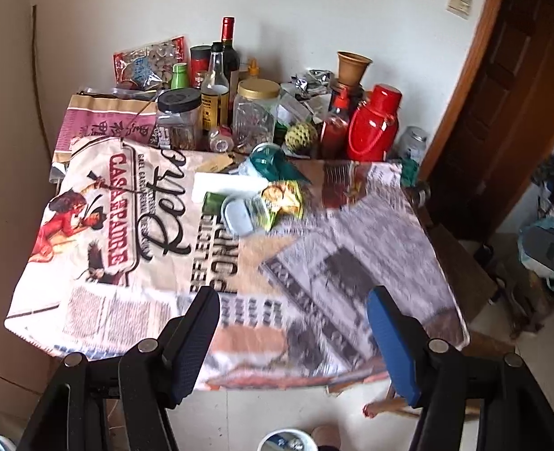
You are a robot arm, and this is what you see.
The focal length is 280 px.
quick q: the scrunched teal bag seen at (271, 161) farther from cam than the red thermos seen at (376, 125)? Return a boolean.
False
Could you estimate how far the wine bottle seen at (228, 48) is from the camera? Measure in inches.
21.4 inches.
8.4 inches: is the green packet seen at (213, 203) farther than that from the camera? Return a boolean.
True
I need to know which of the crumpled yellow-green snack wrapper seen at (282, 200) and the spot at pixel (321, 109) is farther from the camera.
The spot at pixel (321, 109).
